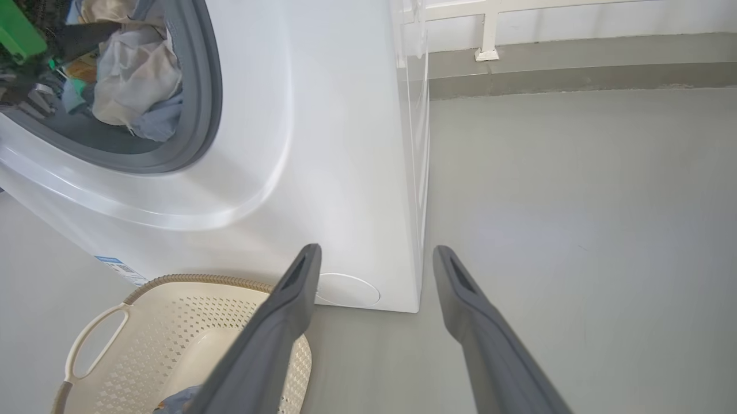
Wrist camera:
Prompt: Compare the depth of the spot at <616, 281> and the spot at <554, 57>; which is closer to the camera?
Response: spot at <616, 281>

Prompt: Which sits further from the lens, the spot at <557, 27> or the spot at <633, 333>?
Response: spot at <557, 27>

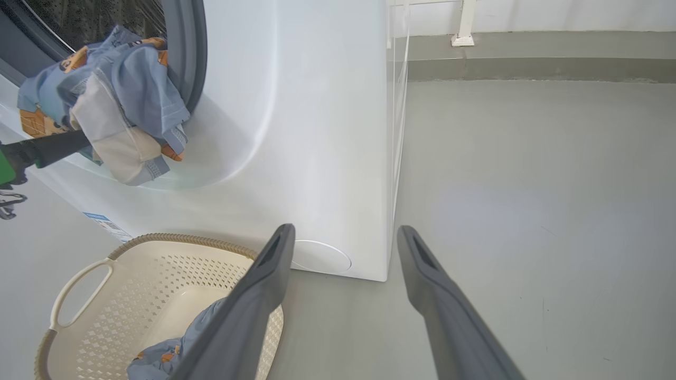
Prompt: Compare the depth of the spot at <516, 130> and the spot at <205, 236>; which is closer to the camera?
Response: spot at <205, 236>

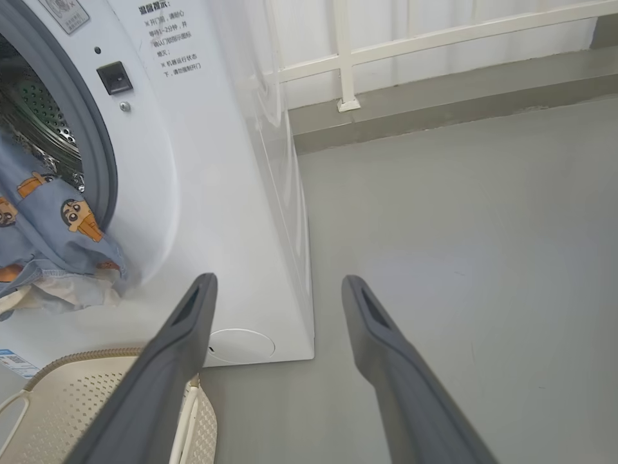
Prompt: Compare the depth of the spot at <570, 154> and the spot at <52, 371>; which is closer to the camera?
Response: spot at <52, 371>

